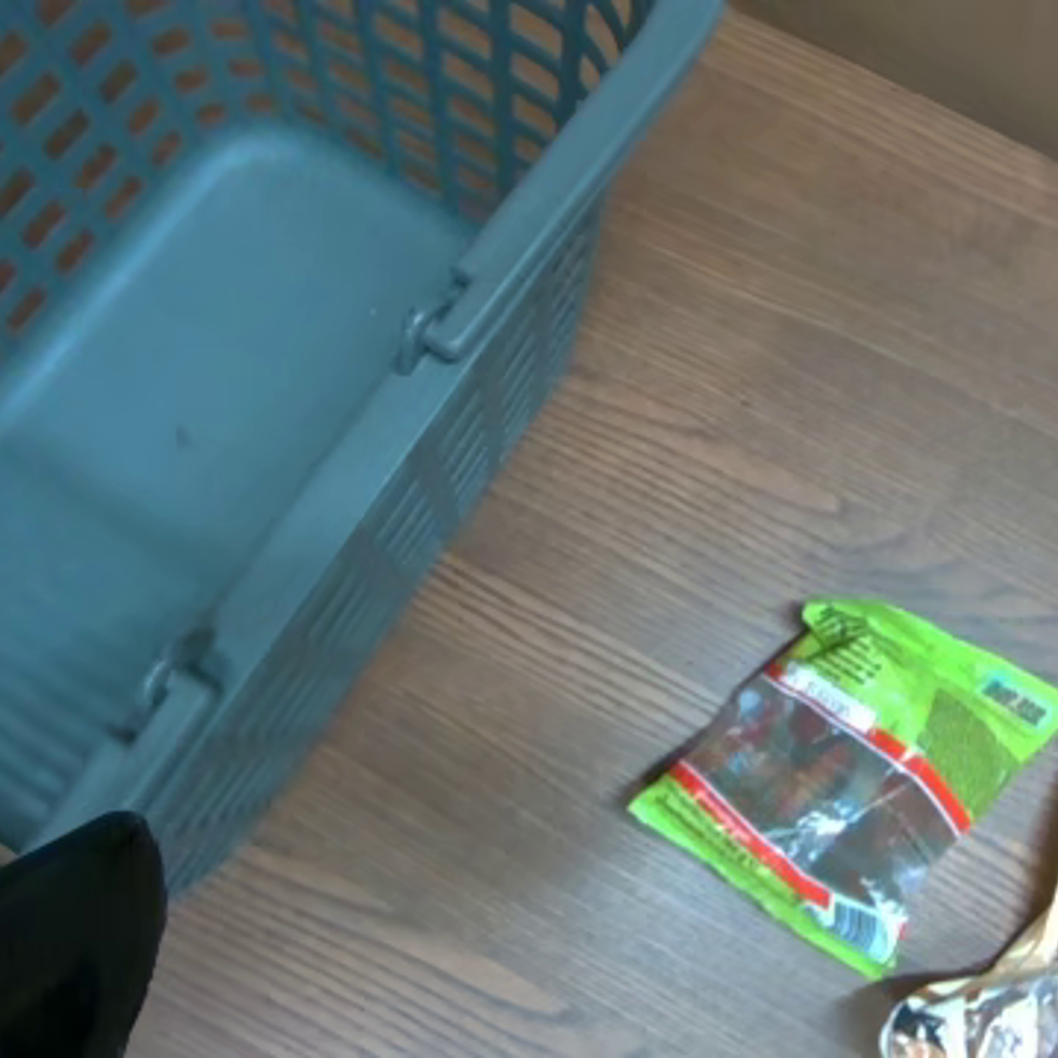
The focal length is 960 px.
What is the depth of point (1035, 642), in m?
0.501
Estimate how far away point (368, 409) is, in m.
0.218
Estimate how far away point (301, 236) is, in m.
0.516
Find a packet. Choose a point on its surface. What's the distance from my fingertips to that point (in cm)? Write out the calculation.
Where the fingertips would meet: pixel (643, 870), depth ≈ 9.5 cm
Packet: pixel (865, 747), depth ≈ 44.3 cm
Ahead = object depth − fingertip depth = 44.3 − 9.5 = 34.8 cm
Right of the fingertips ≈ 10.0 cm
Down from the fingertips ≈ 6.6 cm
Straight-line distance = √(ahead² + right² + down²) = √(34.8² + 10.0² + 6.6²) = 36.8 cm
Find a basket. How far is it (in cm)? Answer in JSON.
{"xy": [148, 289], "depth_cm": 50.4}
